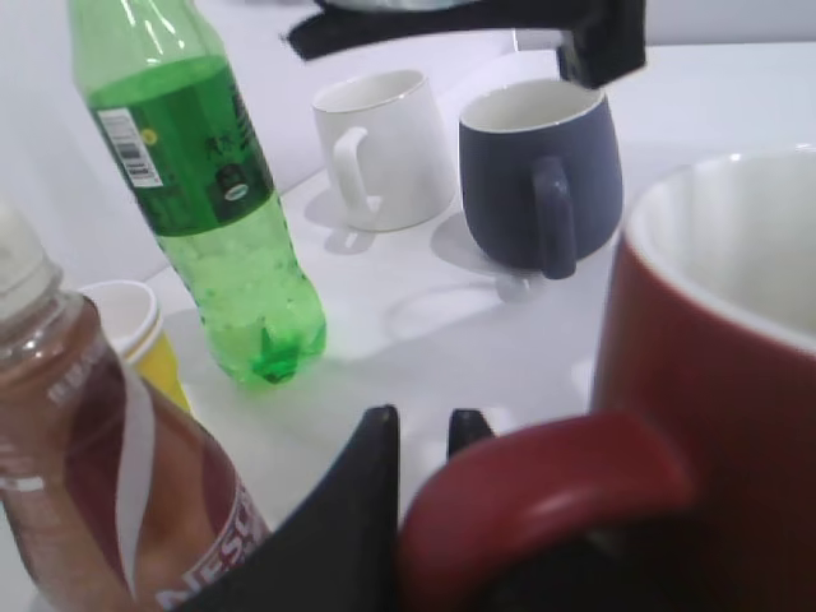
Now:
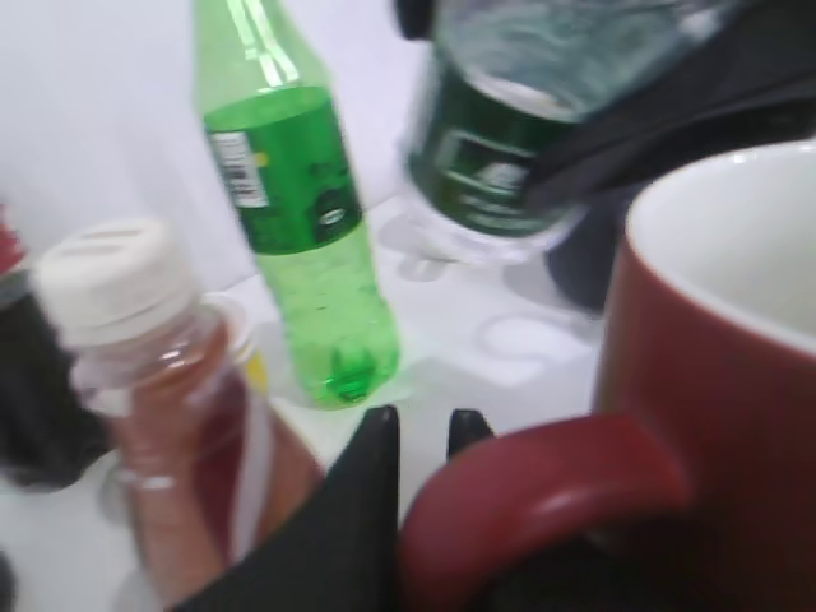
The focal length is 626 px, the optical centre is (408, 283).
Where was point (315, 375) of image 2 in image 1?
[235, 358]
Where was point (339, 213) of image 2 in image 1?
[243, 188]
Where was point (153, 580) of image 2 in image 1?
[43, 585]
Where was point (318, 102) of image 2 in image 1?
[211, 71]
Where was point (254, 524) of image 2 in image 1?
[143, 518]
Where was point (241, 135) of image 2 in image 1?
[127, 111]
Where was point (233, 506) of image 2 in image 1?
[117, 501]
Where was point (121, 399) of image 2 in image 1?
out of view
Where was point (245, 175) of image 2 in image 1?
[139, 153]
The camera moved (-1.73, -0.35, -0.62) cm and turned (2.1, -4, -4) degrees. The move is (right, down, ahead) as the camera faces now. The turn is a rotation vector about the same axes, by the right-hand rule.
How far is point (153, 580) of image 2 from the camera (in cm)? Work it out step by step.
Match in image 1: (43, 585)
Lens distortion: small
With the camera's turn undone = (43, 585) rotated by (-2.1, 4, 4) degrees = (73, 577)
Shift in x = 73 − 153 = -80 px
Pixels from centre = 73 − 408 = -335 px
Depth = (focal length × move right − pixels from centre × move ahead) / shift = (626 × (-1.73) − (-335) × (-0.62)) / (-80) = (-1082.98 − 207.7) / (-80) = -1290.68 / (-80) = 16.1 cm
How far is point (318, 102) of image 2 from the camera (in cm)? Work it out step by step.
Match in image 1: (211, 71)
Lens distortion: small
With the camera's turn undone = (211, 71) rotated by (-2.1, 4, 4) degrees = (274, 89)
Shift in x = 274 − 318 = -44 px
Pixels from centre = 274 − 408 = -134 px
Depth = (focal length × move right − pixels from centre × move ahead) / shift = (626 × (-1.73) − (-134) × (-0.62)) / (-44) = (-1082.98 − 83.08) / (-44) = -1166.06 / (-44) = 26.5 cm
